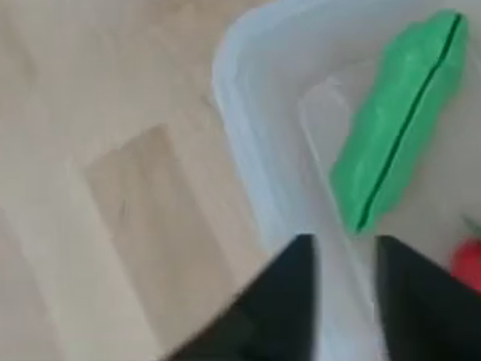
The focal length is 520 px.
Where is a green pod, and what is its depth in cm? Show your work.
Pixel: (416, 85)
Edge pixels: (344, 223), (450, 10)
Span in the image = √((450 - 344)² + (223 - 10)²) = 238 px
Physical span ≈ 8.8 cm
Depth = focal length · physical span / span in the image = 520 · 8.8 / 238 = 19.2 cm
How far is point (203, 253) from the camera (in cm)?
23.1
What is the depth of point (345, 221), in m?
0.20
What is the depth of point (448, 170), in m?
0.21
